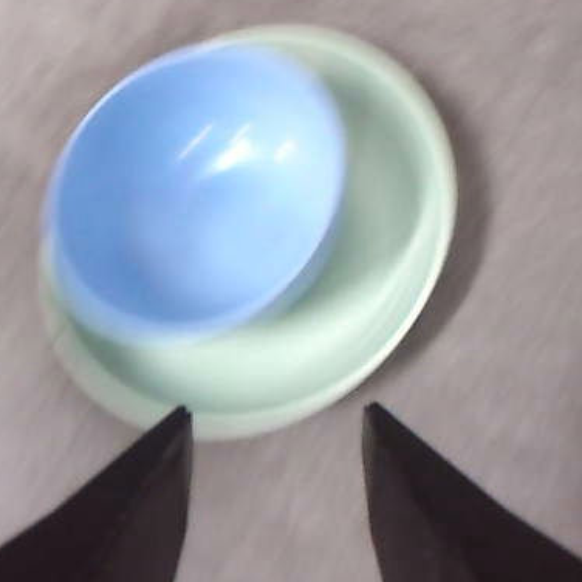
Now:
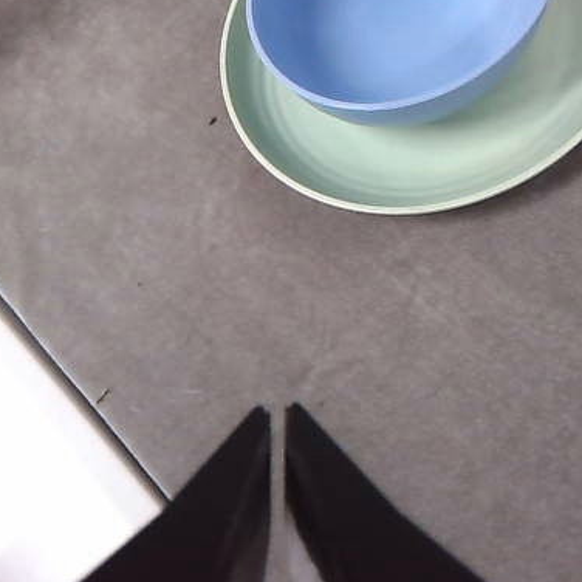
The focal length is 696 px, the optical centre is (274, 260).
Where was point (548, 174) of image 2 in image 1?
[394, 355]
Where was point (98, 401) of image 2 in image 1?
out of view
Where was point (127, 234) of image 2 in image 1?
out of view
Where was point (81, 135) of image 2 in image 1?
out of view
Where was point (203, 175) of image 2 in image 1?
[51, 408]
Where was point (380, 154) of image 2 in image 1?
[225, 358]
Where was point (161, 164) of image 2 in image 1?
[7, 402]
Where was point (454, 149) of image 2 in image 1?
[296, 343]
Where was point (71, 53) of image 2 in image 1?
out of view
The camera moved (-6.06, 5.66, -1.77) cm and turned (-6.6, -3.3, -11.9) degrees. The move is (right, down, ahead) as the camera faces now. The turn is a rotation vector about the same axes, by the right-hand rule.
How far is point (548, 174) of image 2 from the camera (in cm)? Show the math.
Match in image 1: (394, 355)
Lens distortion: small
With the camera's turn undone = (394, 355) rotated by (6.6, 3.3, 11.9) degrees = (420, 302)
Parallax in x = 420 - 548 = -128 px
Pixels from centre = 420 - 274 = 146 px
Depth = (focal length * move right - pixels from centre * move ahead) / parallax = (696 * (-6.06) - 146 * (-1.77)) / (-128) = (-4217.76 - (-258.42)) / (-128) = -3959.34 / (-128) = 30.9 cm
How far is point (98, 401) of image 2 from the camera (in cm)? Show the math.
Match in image 1: out of view, so can't triangulate
Depth by eye: about 35.2 cm
